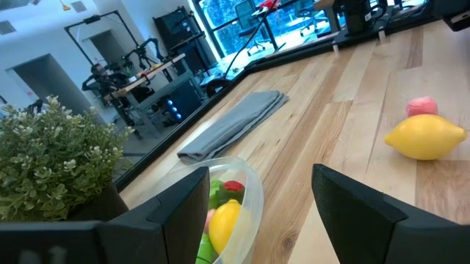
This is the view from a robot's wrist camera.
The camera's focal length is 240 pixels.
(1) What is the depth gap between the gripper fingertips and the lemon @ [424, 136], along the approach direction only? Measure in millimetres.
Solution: 111mm.
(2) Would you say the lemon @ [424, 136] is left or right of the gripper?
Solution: Right.
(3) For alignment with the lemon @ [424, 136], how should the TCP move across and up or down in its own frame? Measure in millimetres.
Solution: 165mm to the right, 22mm down.
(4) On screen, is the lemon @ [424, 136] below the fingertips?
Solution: No.
